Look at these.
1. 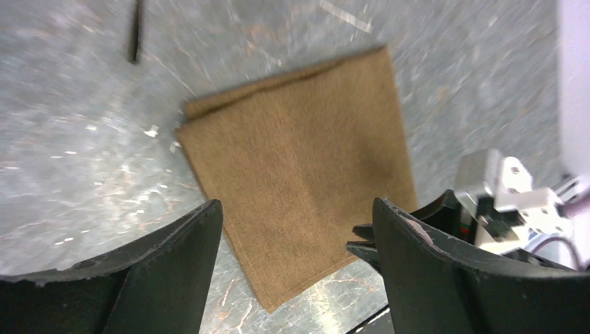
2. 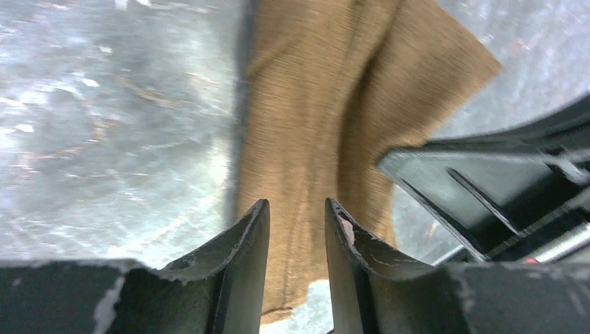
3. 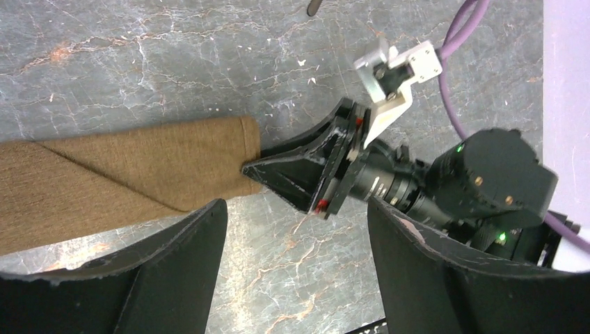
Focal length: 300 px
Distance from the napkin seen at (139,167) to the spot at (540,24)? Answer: About 810mm.
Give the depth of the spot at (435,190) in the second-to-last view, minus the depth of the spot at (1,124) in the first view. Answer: -63mm.
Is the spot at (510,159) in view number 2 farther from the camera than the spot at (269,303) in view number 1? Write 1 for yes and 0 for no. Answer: 0
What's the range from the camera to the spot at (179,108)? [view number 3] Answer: About 294mm.
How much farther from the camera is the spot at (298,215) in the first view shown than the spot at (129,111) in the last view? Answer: 73mm.
